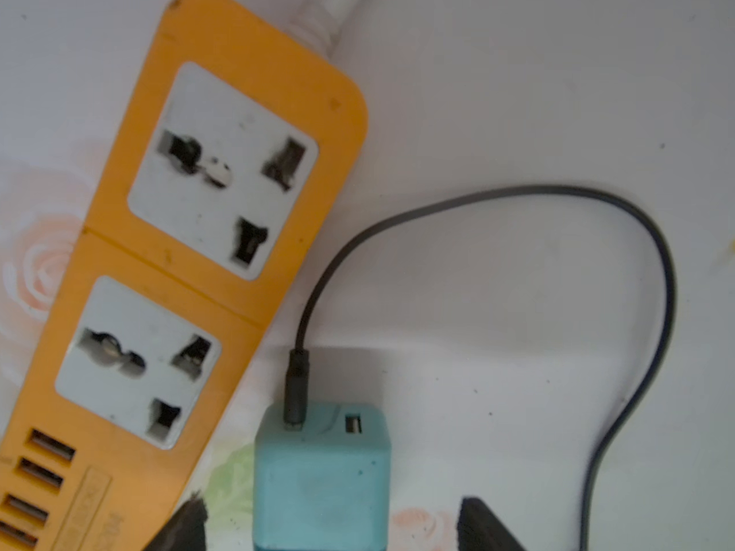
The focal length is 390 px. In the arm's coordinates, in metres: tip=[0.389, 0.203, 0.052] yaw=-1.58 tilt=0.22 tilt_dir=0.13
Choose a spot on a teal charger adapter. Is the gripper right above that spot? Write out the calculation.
Teal charger adapter: at (321, 496)
Where the gripper would land: (336, 475)
Offset right in the picture ≈ -0.004 m
Offset up in the picture ≈ -0.006 m
Picture right, in the arm's axes = (cos(yaw), sin(yaw)) = (cos(-1.58), sin(-1.58)) = (-0.009, -1.000)
Picture up, in the arm's axes = (-sin(yaw), cos(yaw)) = (1.000, -0.009)
Move = offset right × picture right + offset up × picture up = -0.004 × (-0.009, -1.000) + (-0.006) × (1.000, -0.009) = (-0.006, 0.004) m
New position = tip + move = (0.389, 0.203) + (-0.006, 0.004) = (0.383, 0.207) m
Length of the move = √((-0.006)² + 0.004²) = 0.007 m
Lined up (within 0.02 m)? 0.007 < 0.02, so yes
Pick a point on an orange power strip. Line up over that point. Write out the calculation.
Orange power strip: at (172, 269)
Where the gripper would land: (336, 475)
Offset right in the picture ≈ -0.041 m
Offset up in the picture ≈ 0.055 m
Picture right, in the arm's axes = (cos(yaw), sin(yaw)) = (cos(-1.58), sin(-1.58)) = (-0.009, -1.000)
Picture up, in the arm's axes = (-sin(yaw), cos(yaw)) = (1.000, -0.009)
Move = offset right × picture right + offset up × picture up = -0.041 × (-0.009, -1.000) + 0.055 × (1.000, -0.009) = (0.055, 0.041) m
New position = tip + move = (0.389, 0.203) + (0.055, 0.041) = (0.444, 0.244) m
Length of the move = √(0.055² + 0.041²) = 0.069 m
Lined up already (within 0.02 m)? 0.069 ≥ 0.02, so no
